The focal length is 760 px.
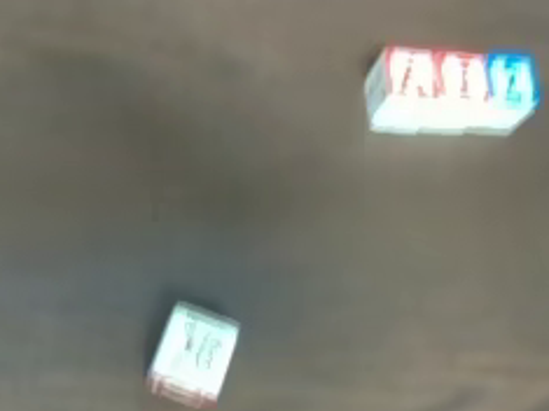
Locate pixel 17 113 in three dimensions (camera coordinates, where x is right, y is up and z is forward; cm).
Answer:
(-12.2, 4.3, 37.0)

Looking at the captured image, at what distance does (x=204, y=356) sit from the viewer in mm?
317

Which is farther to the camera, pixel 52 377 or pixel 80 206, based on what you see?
pixel 80 206

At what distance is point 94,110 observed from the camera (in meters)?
0.381

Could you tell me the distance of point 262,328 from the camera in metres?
0.360

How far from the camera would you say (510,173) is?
434 millimetres

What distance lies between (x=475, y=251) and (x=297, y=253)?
0.101 m

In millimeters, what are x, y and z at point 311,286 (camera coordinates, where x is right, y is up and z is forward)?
(19, -40, 375)

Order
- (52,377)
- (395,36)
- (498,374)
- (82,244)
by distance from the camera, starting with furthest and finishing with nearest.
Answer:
1. (395,36)
2. (498,374)
3. (82,244)
4. (52,377)

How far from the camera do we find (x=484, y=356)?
0.385 metres

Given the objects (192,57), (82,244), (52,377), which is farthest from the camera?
(192,57)

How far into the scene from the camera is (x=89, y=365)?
333 mm

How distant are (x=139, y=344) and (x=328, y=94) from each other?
0.173 meters

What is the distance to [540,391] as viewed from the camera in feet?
1.265

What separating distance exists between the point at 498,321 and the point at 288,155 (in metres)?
0.141

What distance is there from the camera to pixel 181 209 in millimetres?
373

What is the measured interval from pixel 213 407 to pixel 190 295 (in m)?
0.054

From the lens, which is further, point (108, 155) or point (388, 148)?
point (388, 148)

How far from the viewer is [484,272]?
405mm

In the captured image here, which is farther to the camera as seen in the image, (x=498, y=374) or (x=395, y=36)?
(x=395, y=36)

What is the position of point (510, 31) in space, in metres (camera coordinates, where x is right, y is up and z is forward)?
(0.147, 0.107, 0.476)

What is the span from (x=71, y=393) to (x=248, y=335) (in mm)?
84

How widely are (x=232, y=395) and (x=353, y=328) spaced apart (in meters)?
0.071
